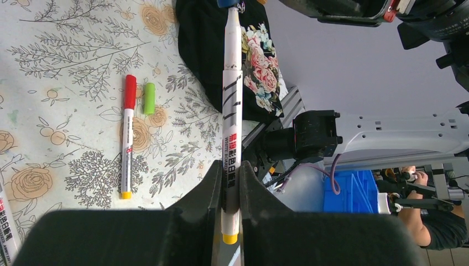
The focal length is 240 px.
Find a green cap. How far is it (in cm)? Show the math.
Location: (149, 101)
Opposite edges: (149, 82), (149, 113)
Apparent size = 113 - 82 = 31 px
Real size ≈ 4.1 cm
Depth = focal length · real size / apparent size = 240 · 4.1 / 31 = 31.7 cm
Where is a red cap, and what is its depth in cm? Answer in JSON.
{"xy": [131, 80], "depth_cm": 27.8}
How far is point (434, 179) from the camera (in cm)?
77.0
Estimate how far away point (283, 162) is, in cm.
55.6
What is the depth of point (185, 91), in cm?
36.0
